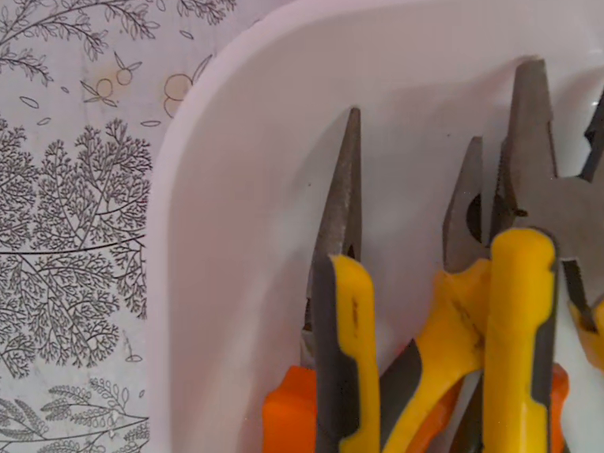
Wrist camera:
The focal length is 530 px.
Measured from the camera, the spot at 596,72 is 0.131 m away.
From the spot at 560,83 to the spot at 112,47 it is 0.152 m.
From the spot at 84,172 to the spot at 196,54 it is 0.059 m.
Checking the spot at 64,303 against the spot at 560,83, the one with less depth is the spot at 560,83.
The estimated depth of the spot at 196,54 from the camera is 0.185 m.
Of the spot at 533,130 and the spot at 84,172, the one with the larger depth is the spot at 84,172.
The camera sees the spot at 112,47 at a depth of 0.195 m.
